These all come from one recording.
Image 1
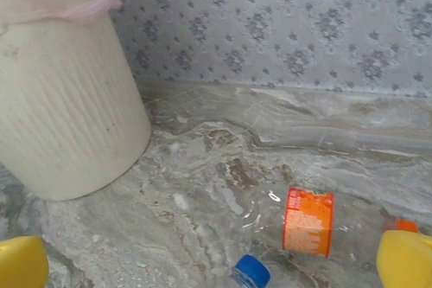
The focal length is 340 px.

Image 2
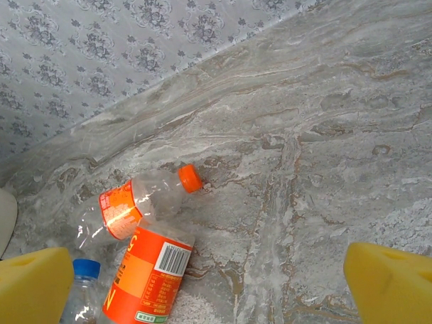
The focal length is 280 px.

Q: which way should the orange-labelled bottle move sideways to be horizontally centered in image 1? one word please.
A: Left
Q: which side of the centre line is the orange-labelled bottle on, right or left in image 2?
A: Left
